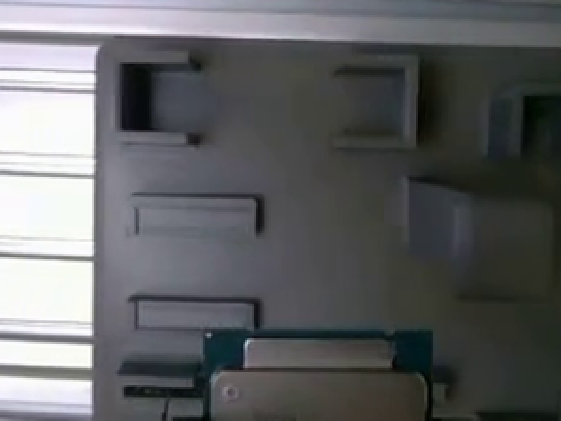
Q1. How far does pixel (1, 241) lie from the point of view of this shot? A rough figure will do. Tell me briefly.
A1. 377 millimeters.

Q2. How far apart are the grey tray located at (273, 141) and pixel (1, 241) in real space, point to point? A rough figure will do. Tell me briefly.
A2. Just about 138 millimeters.

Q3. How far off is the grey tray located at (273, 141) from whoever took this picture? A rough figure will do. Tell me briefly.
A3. Looks like 365 millimeters.

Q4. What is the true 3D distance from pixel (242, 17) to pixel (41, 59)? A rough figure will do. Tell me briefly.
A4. Looks like 95 millimeters.

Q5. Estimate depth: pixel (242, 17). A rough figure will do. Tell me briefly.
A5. Roughly 367 millimeters.

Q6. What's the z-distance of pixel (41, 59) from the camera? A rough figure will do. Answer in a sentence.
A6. I'd say 369 millimeters.

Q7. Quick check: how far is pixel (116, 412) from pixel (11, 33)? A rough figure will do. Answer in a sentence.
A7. My estimate is 183 millimeters.

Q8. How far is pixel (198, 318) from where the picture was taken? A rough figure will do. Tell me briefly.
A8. Estimated at 364 millimeters.

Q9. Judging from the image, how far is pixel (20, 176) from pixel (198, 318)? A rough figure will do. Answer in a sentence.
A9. My estimate is 107 millimeters.

